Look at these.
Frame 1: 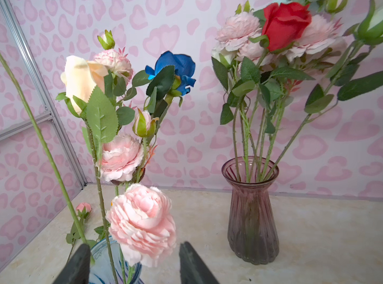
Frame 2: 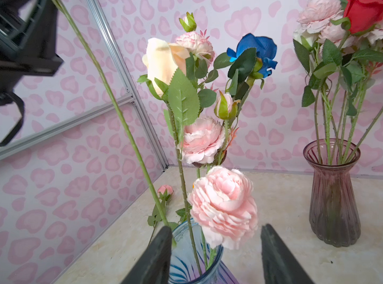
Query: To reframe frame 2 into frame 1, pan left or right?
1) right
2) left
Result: 1) right
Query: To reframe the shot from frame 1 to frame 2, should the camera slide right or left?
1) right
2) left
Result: 2) left
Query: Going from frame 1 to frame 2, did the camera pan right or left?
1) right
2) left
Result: 2) left
